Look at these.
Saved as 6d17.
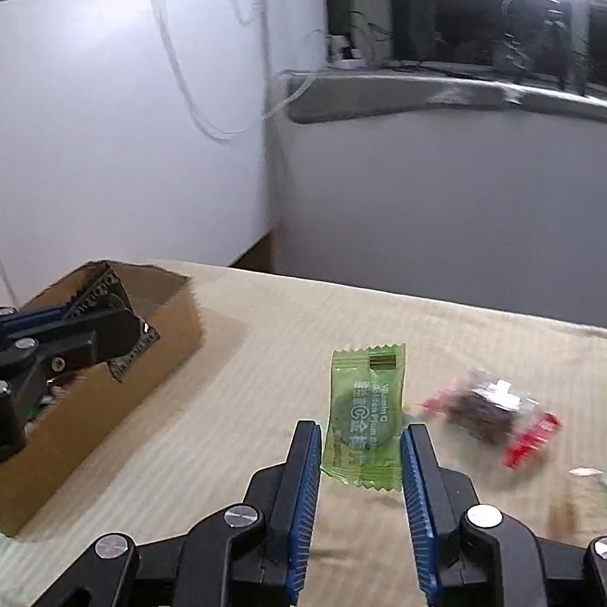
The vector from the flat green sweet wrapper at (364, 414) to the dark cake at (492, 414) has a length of 17.2cm.
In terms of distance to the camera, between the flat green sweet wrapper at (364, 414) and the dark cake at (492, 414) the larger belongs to the dark cake.
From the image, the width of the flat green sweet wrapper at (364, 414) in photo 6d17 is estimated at 2.2cm.
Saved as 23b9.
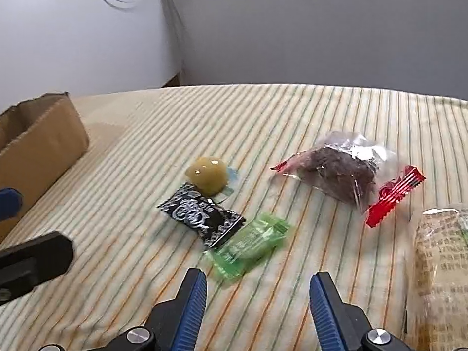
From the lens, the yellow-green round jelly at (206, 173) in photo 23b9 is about 19.7cm away.
